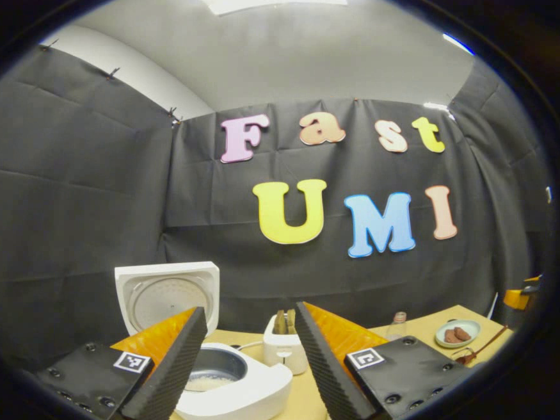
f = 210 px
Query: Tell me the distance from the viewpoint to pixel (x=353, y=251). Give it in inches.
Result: It's about 35.2 inches away.
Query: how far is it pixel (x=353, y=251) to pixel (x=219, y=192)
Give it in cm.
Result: That's roughly 75.8 centimetres.
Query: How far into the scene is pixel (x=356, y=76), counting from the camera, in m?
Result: I'd say 2.028 metres.
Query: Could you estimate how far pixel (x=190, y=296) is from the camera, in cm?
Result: Looks like 42.3 centimetres.
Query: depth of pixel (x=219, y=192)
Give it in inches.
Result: Somewhere near 41.5 inches.
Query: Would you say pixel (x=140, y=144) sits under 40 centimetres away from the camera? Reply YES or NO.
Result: NO
